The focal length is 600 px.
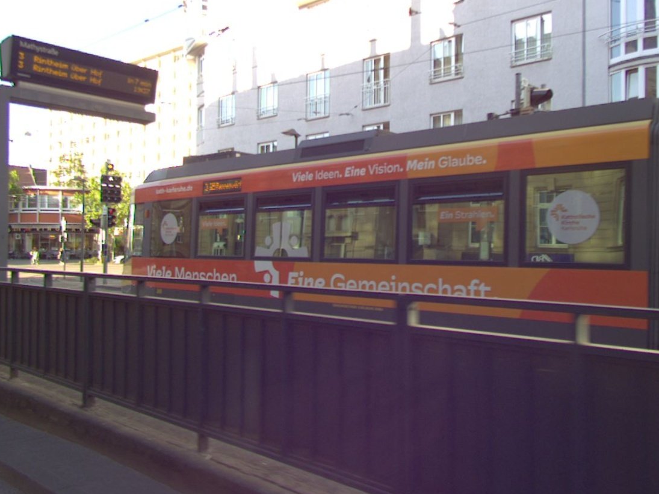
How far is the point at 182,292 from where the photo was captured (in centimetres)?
1286

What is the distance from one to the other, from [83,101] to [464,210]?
5054 millimetres

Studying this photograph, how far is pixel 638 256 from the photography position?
22.6 feet

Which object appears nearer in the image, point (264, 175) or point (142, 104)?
point (142, 104)

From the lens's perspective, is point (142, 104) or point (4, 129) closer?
point (4, 129)

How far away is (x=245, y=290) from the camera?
37.6 feet

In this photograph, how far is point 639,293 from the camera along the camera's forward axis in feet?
22.6

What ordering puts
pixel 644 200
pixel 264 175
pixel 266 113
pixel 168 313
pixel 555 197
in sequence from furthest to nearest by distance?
pixel 266 113 > pixel 168 313 > pixel 264 175 > pixel 555 197 > pixel 644 200

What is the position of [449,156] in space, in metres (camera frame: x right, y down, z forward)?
(1.74, -1.26, 8.58)

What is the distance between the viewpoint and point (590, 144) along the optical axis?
7258 millimetres

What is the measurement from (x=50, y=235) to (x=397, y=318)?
226 feet

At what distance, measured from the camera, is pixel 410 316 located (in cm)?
894

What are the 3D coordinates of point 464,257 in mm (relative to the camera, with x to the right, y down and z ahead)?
(1909, 144, 8442)

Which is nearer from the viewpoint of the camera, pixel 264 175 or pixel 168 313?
pixel 264 175

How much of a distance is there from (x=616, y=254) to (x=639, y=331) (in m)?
0.92

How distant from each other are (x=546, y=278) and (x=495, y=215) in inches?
42.6

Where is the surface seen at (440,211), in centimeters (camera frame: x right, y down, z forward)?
(162, -51, 867)

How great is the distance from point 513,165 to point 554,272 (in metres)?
1.49

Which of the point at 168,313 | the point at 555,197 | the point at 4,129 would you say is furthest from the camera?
the point at 168,313

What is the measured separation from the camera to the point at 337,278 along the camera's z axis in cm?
994

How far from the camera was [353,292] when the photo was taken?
9.70m

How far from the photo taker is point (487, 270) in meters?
8.13

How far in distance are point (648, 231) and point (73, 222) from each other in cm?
7002
